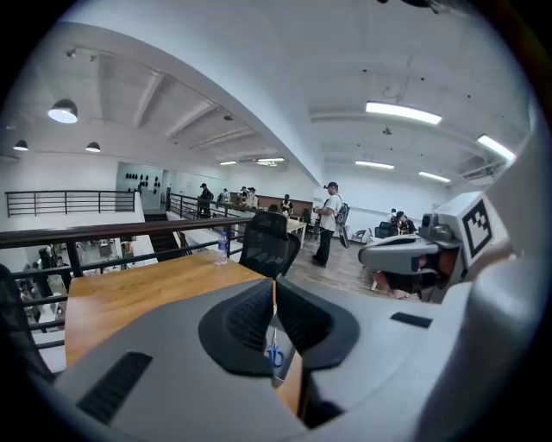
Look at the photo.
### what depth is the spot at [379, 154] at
3.64 m

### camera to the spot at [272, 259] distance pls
0.98 m

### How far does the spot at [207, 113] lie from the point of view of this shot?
2.72 m

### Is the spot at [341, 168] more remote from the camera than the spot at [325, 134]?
Yep

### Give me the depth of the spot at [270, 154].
5.12 m

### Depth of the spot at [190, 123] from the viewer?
3.05 m

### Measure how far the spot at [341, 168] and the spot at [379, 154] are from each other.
1.63 m

